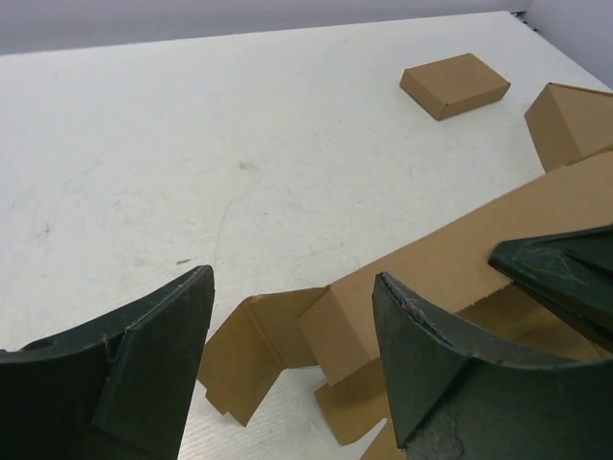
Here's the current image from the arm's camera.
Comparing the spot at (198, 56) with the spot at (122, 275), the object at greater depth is the spot at (198, 56).
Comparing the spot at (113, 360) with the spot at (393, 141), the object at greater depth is the spot at (393, 141).
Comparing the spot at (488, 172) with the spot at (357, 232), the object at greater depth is the spot at (488, 172).
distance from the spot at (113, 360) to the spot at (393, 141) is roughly 43.7 centimeters
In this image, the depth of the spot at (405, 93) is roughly 52.3 centimeters.
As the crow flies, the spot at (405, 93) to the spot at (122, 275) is 42.8 centimeters.
